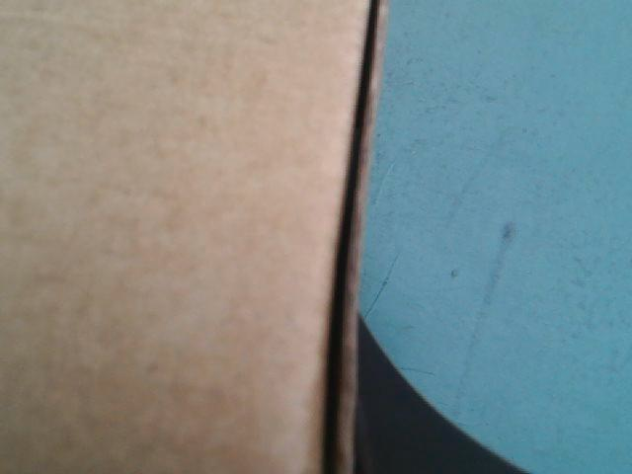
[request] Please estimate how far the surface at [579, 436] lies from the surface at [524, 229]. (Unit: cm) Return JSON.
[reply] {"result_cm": 10.9}
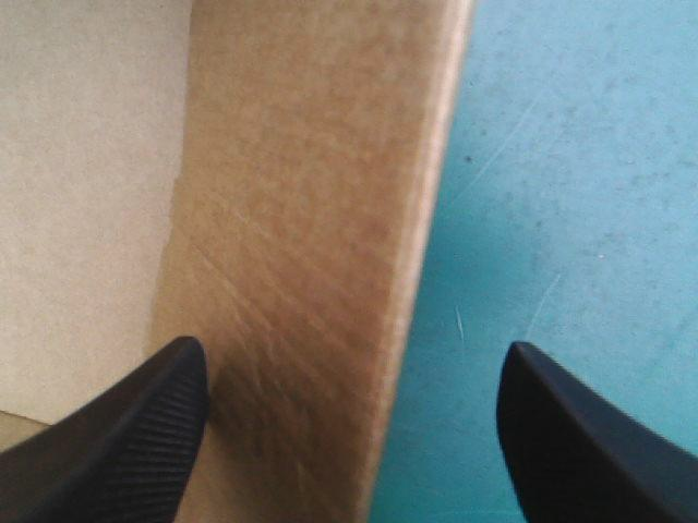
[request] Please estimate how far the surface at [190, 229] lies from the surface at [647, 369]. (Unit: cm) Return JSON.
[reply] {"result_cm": 15.5}
